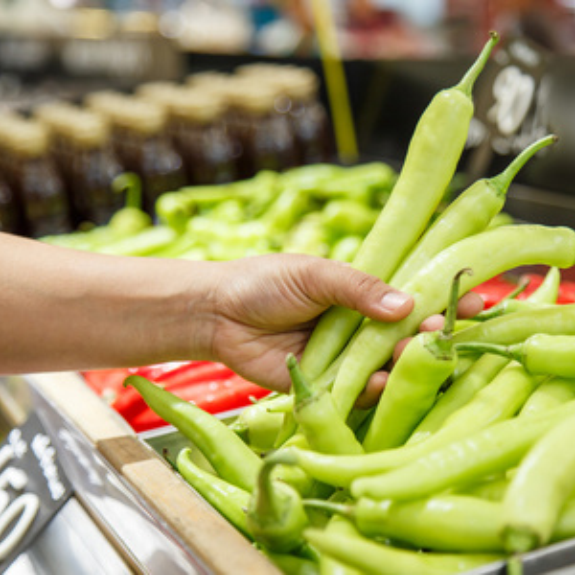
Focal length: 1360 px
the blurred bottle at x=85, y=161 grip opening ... 5.9 cm
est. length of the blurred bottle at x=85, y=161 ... 12.5 cm
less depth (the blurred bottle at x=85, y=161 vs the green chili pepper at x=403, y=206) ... The green chili pepper
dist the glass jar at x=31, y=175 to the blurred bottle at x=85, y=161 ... 5.8 cm
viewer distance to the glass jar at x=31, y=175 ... 135.5 cm
